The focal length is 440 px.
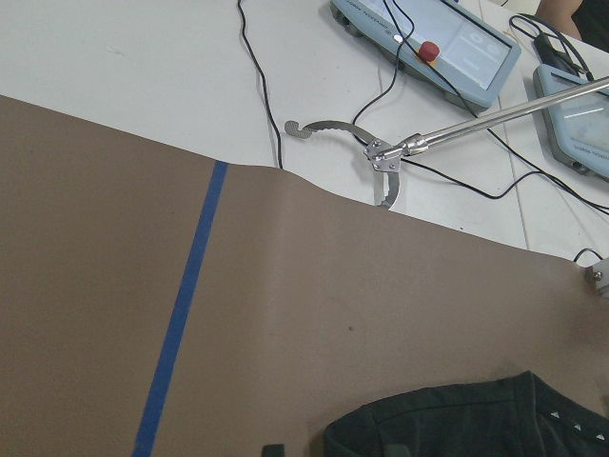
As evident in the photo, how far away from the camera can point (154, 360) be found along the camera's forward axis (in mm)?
279

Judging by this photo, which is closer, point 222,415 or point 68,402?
point 68,402

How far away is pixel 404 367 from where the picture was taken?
1.102ft

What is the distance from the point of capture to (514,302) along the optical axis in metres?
0.406

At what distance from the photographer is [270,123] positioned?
560 mm

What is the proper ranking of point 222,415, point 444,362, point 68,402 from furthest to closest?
point 444,362 → point 222,415 → point 68,402

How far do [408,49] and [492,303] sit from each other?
1.361 feet

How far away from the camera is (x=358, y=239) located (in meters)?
0.382

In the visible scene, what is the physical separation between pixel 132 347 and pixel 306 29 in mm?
570

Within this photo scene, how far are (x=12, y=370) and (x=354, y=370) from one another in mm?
215

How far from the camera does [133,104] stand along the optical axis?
1.667 feet

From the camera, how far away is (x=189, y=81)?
1.814ft

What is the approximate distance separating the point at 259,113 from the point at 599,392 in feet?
1.532

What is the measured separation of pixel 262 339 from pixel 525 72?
73.7 cm

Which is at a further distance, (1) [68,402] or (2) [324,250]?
(2) [324,250]

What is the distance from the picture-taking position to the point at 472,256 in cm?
41.7

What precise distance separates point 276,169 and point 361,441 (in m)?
0.223

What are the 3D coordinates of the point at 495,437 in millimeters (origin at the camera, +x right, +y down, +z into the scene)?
(142, 154, 329)

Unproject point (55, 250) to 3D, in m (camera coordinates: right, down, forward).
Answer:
(-0.165, 0.013, 0.293)

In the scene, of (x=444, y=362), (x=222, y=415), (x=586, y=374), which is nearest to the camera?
(x=222, y=415)

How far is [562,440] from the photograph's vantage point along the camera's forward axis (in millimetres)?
348

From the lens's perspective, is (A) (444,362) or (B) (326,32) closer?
(A) (444,362)

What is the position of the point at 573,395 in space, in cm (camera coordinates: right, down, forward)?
(23.0, 14.1, 37.7)
